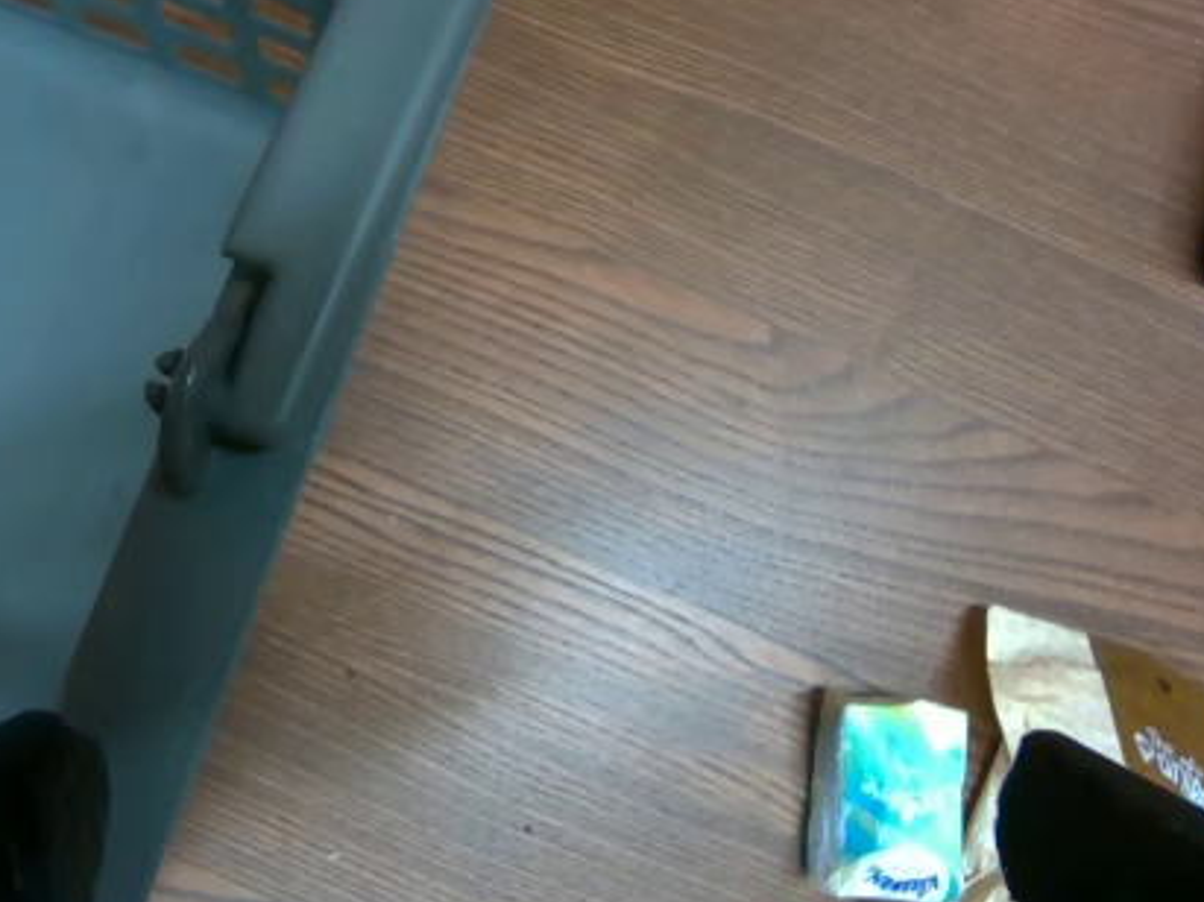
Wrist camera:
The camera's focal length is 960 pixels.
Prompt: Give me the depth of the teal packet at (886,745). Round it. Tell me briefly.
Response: I'd say 35cm.

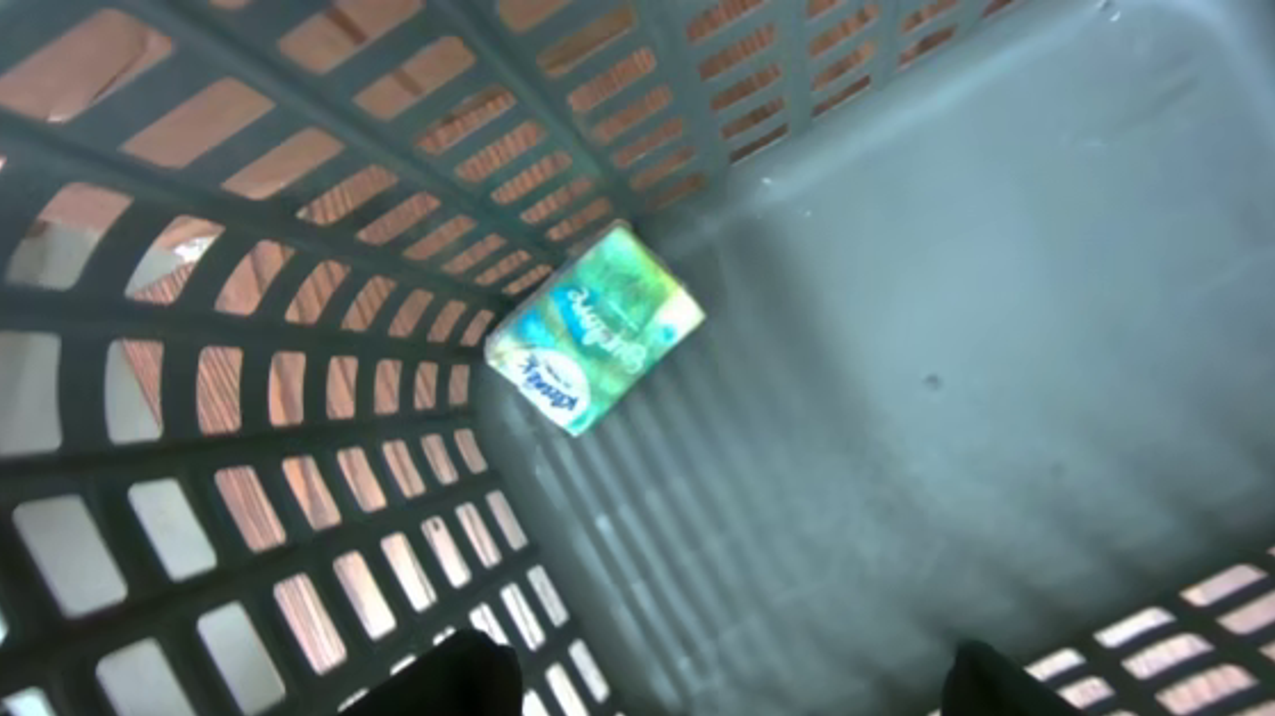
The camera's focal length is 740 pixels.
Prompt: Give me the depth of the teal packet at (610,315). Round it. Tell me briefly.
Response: I'd say 28cm.

